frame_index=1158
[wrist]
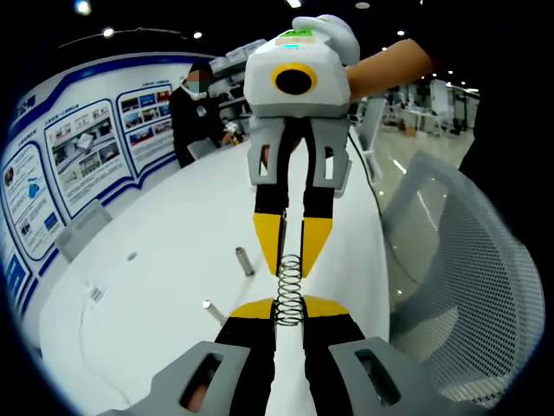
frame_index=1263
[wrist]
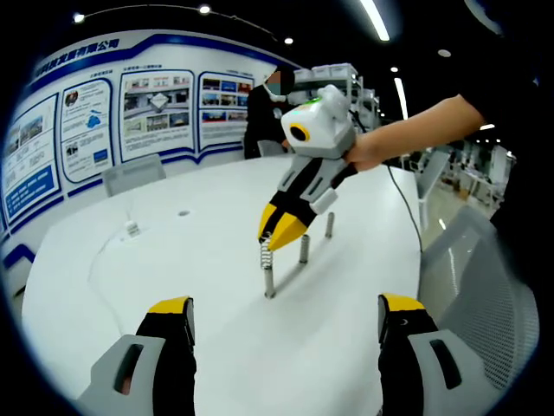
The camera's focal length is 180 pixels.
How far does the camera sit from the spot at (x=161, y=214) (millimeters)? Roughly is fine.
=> Maybe 483 millimetres.
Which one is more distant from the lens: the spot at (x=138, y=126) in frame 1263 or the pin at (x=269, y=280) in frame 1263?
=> The spot at (x=138, y=126) in frame 1263.
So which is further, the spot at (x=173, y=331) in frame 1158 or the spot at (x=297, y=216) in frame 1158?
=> The spot at (x=297, y=216) in frame 1158, I'd say.
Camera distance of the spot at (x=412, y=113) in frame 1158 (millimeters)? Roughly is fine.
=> It's roughly 3540 millimetres from the lens.
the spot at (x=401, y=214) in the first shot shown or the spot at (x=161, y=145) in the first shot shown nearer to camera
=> The spot at (x=401, y=214) in the first shot shown, I think.
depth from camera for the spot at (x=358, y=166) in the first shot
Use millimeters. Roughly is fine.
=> The spot at (x=358, y=166) in the first shot sits about 595 millimetres away.
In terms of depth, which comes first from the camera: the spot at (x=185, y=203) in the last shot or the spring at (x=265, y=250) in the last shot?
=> The spring at (x=265, y=250) in the last shot is nearer the lens.
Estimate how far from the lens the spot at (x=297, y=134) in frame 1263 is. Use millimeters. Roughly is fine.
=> Around 201 millimetres.
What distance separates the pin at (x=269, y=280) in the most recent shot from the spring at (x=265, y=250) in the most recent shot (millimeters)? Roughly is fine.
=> Around 56 millimetres, point to point.
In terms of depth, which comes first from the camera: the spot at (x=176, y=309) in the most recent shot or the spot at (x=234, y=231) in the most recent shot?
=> The spot at (x=176, y=309) in the most recent shot is closer.
